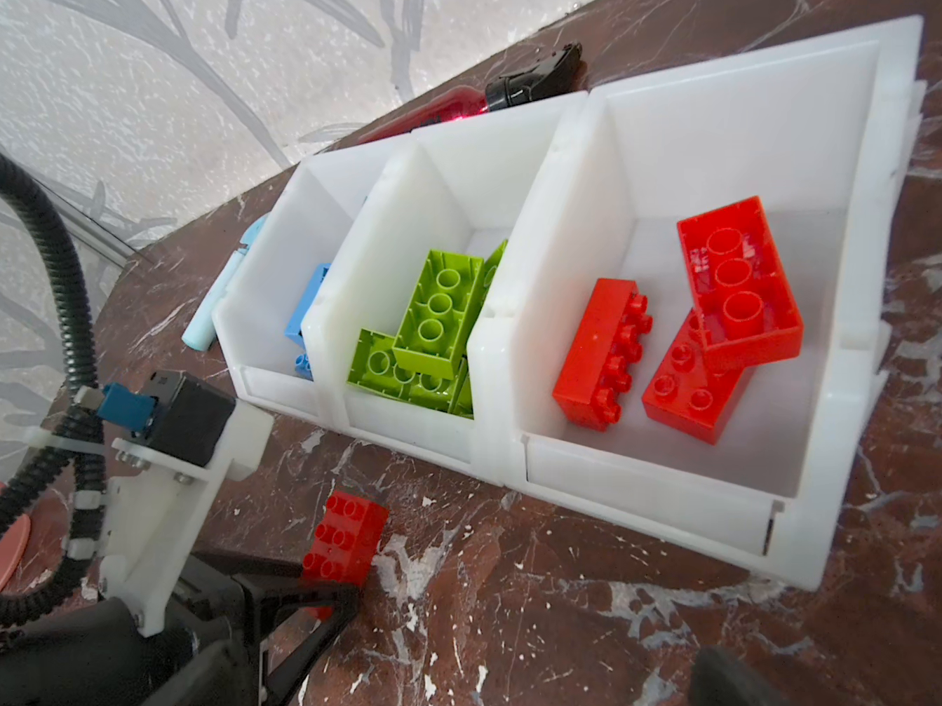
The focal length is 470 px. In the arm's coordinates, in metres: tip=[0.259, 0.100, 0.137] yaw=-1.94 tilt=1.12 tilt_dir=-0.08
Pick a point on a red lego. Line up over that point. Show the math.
Red lego: at (736, 276)
Where the gripper would land: (616, 693)
Offset right in the picture: about 0.085 m
Offset up in the picture: about 0.133 m
Picture right, in the arm's axes = (cos(yaw), sin(yaw)) = (cos(-1.94), sin(-1.94)) = (-0.361, -0.933)
Picture up, in the arm's axes = (-sin(yaw), cos(yaw)) = (0.933, -0.361)
Move = offset right * picture right + offset up * picture up = 0.085 * (-0.361, -0.933) + 0.133 * (0.933, -0.361) = (0.093, -0.127) m
Goal = tip + move = (0.259, 0.100) + (0.093, -0.127) = (0.352, -0.027) m
Length of the move = sqrt(0.093^2 + (-0.127)^2) = 0.157 m
Lined up before moving (within 0.02 m)? 0.157 >= 0.02, so no
